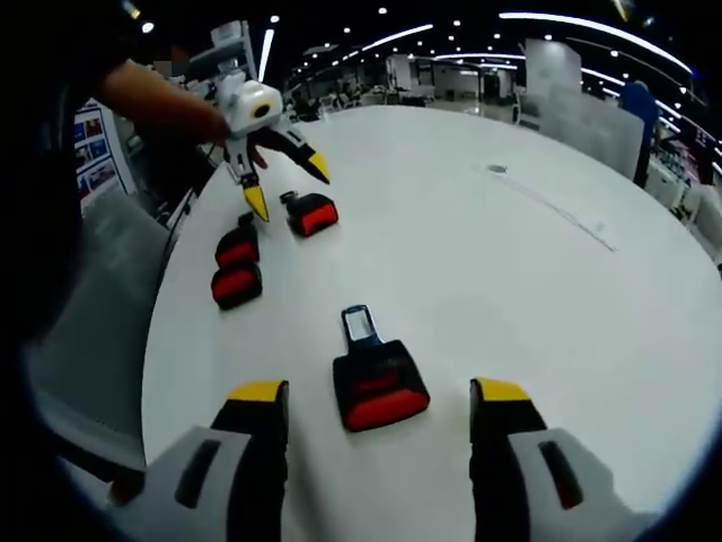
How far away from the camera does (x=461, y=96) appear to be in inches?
164.44

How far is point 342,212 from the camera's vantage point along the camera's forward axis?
11.74 inches

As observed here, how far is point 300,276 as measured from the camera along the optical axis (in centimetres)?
22.5

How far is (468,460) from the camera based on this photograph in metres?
0.098

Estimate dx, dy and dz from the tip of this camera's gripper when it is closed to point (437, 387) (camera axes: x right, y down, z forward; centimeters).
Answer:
(3.9, 0.9, 1.0)

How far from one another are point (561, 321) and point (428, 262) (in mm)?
134

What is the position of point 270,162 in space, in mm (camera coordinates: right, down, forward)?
(-287, -331, 587)

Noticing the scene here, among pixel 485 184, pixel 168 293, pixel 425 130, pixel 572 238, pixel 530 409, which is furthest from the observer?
pixel 425 130

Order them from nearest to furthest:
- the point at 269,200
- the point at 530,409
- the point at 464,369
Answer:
the point at 530,409
the point at 464,369
the point at 269,200

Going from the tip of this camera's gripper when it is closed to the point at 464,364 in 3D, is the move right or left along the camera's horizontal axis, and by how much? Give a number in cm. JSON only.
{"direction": "right", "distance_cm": 5.9}

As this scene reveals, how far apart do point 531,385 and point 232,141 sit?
1.288 ft

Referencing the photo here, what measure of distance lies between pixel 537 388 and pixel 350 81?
267.49 inches

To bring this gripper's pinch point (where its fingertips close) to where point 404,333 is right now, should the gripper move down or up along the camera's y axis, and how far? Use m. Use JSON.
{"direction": "up", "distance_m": 0.021}

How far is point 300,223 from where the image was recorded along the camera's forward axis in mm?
254

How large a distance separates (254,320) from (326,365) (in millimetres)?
84

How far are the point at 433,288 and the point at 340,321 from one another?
0.081 m

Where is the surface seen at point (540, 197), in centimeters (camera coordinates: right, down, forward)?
(26.5, -12.3, 28.4)

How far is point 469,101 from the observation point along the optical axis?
4152 millimetres

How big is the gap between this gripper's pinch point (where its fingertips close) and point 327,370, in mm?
44

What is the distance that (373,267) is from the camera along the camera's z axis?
0.220m

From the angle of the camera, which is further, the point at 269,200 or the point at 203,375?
the point at 269,200

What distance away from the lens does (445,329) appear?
165mm

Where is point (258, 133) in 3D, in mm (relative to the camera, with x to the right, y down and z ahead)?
(-153, -197, 260)

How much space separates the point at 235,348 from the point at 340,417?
10.9cm

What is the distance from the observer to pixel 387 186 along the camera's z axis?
338 millimetres

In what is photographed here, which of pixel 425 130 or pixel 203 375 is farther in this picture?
pixel 425 130

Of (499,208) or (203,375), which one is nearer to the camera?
(203,375)
